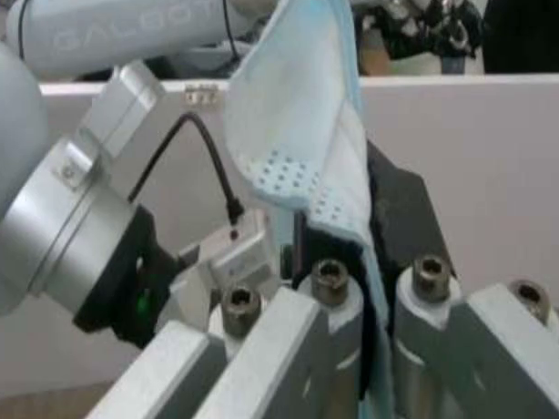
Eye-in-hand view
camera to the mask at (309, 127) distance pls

4.5 inches

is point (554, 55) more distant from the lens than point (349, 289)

Yes

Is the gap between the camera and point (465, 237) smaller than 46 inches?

Yes

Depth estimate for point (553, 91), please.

27.7 inches

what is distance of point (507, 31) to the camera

44.8 inches

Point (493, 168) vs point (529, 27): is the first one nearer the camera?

Yes

